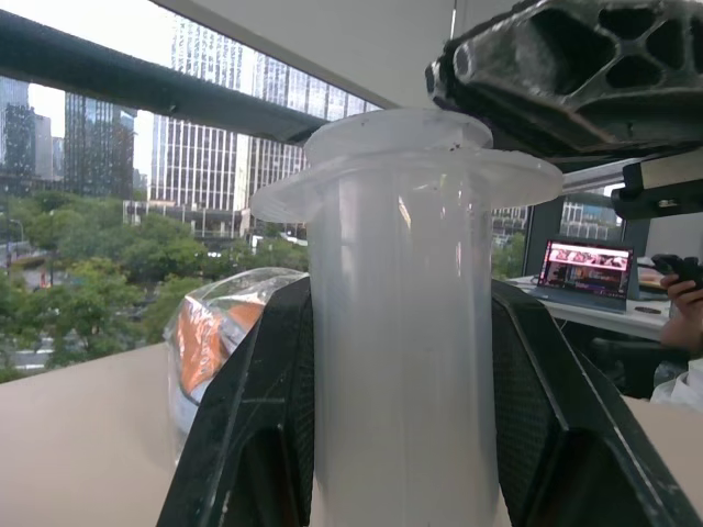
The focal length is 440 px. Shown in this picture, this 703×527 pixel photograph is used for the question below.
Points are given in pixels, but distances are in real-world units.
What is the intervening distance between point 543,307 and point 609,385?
0.063 feet

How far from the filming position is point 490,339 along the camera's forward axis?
7.9 cm

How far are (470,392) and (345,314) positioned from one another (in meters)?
0.03

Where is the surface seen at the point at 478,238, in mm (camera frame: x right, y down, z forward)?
(23, -5, 79)

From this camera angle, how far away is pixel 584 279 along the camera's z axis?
1.15 m

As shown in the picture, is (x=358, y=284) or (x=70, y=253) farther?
(x=70, y=253)

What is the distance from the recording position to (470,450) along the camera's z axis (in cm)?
7.5

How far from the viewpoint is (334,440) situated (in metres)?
0.08

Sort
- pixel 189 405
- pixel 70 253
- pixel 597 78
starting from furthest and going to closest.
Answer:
pixel 70 253, pixel 189 405, pixel 597 78

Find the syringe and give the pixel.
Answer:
[401, 331]

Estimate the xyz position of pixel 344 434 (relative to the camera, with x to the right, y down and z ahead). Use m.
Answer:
(-0.001, 0.031, 0.079)

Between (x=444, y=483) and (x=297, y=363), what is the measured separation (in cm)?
3.3

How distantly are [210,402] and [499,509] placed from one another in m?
0.06

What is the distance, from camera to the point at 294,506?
0.220 ft

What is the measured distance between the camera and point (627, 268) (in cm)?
110.9

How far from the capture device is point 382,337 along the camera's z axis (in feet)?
0.25

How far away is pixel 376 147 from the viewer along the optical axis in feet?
0.27

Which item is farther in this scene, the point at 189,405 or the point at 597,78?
the point at 189,405
